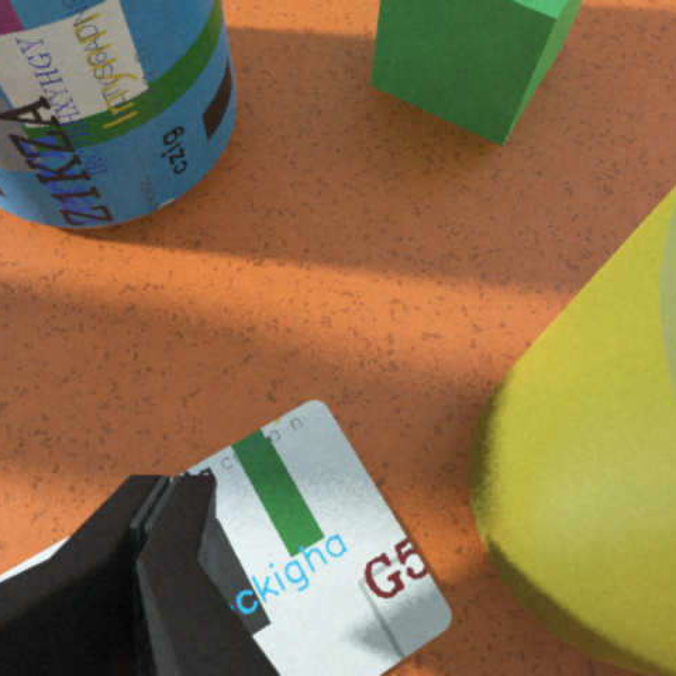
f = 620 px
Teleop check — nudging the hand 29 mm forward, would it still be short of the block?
yes
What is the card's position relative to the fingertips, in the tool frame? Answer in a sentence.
You'd move 24 mm right, 12 mm down and 19 mm forward.
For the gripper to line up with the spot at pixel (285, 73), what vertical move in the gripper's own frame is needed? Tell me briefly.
Around 99 mm up, I think.
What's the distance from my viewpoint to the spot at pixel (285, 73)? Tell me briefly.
176 mm or so.
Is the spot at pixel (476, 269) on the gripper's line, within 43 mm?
no
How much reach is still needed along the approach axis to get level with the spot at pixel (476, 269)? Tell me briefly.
51 mm or so.
